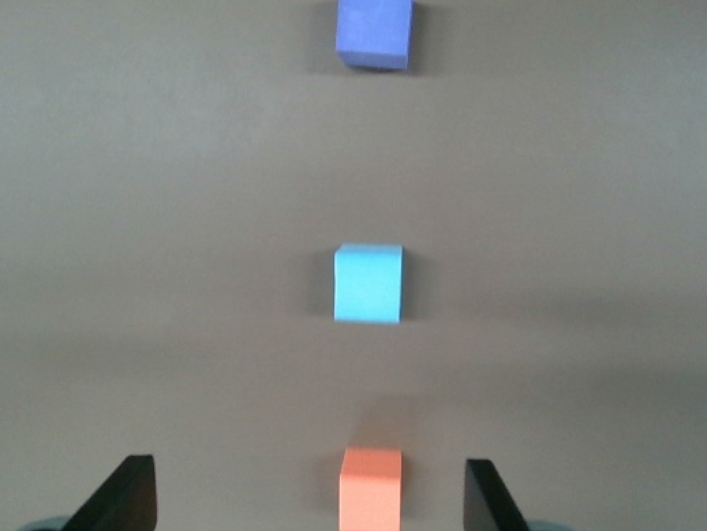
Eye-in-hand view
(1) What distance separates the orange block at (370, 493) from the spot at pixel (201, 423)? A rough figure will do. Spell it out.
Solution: twenty centimetres
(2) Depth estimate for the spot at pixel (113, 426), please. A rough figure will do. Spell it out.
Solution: fifty-nine centimetres
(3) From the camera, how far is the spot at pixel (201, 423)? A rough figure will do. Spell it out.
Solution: fifty-eight centimetres
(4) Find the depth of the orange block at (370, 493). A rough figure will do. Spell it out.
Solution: fifty-one centimetres
